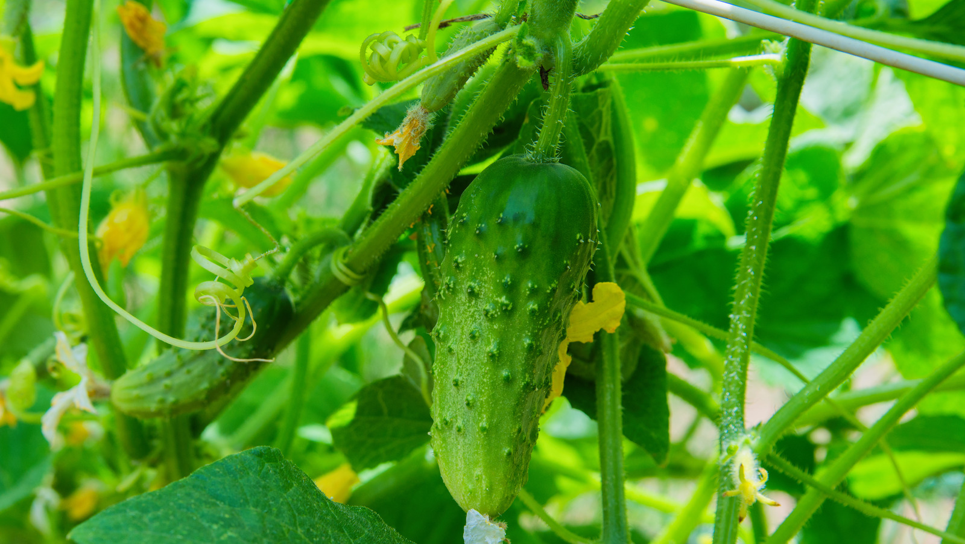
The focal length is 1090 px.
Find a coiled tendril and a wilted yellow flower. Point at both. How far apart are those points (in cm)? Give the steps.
Coiled tendril: pixel (227, 292), depth ≈ 32.5 cm
Wilted yellow flower: pixel (588, 326), depth ≈ 33.9 cm
Gap in the image plane ≈ 11.0 cm
Depth gap = 33.9 − 32.5 = 1.4 cm
Straight-line distance = √(gap in the image plane² + depth gap²) = √(11.0² + 1.4²) = 11.1 cm
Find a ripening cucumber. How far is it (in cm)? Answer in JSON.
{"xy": [504, 321], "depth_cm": 29.8}
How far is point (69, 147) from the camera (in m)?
0.394
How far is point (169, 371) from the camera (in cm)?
37.4
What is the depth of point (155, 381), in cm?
37.5
